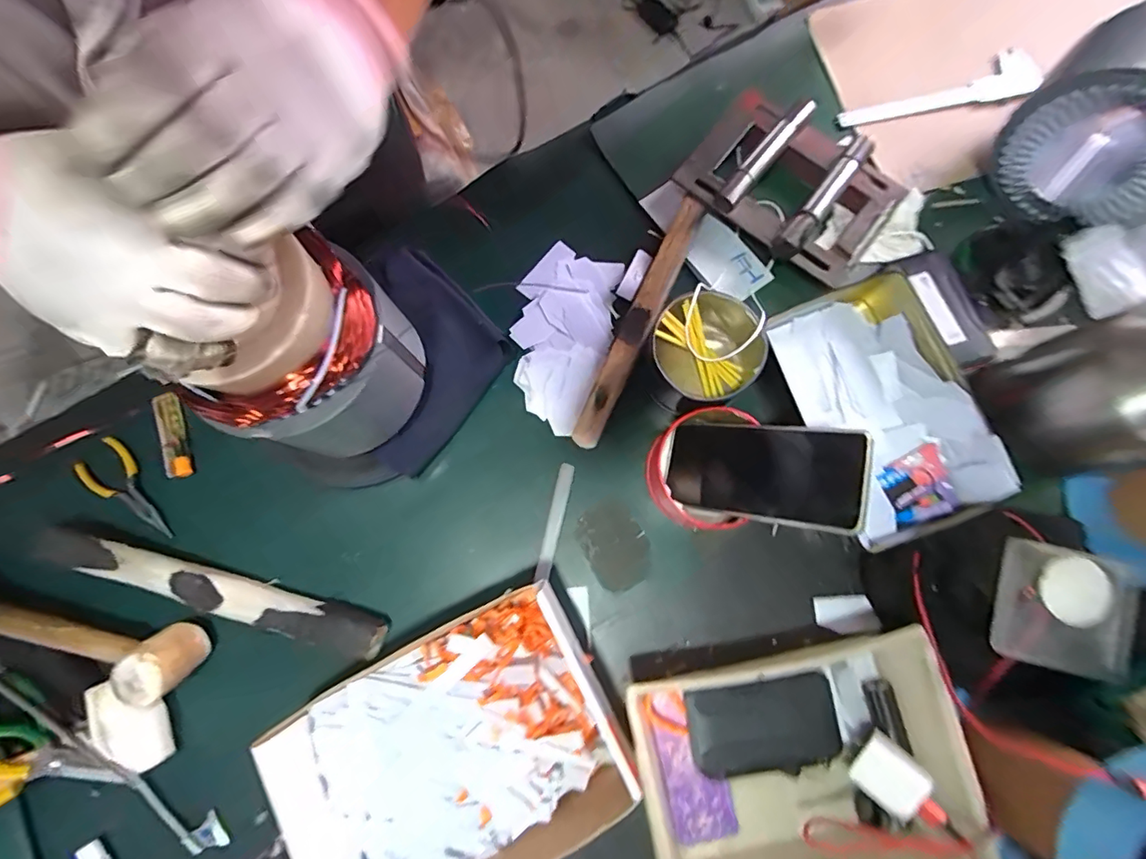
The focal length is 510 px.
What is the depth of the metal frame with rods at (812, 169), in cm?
50.7
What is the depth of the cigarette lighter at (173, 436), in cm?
49.6
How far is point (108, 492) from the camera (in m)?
0.484
